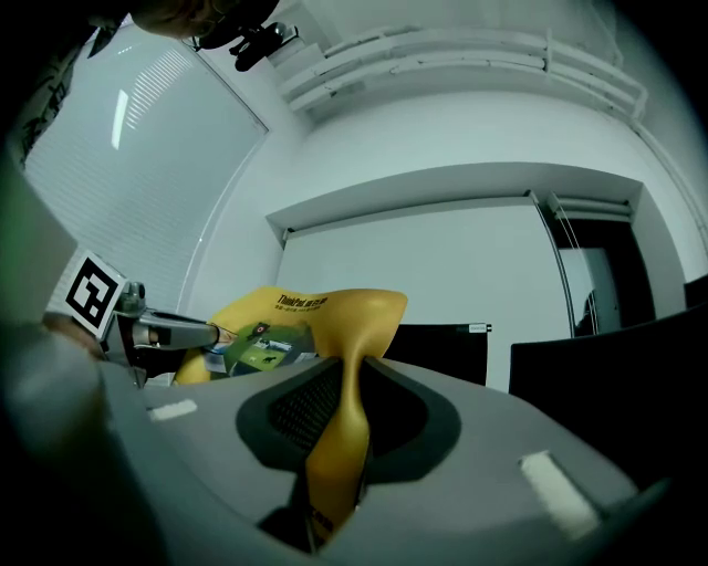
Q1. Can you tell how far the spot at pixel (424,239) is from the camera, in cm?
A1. 59.1 centimeters

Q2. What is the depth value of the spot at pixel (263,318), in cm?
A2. 19.4 centimeters

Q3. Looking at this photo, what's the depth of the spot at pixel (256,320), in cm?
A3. 19.4 centimeters

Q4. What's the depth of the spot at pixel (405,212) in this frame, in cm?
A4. 65.9 centimeters

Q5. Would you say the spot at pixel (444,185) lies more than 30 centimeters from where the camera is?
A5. yes

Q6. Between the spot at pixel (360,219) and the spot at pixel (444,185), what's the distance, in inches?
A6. 15.1 inches

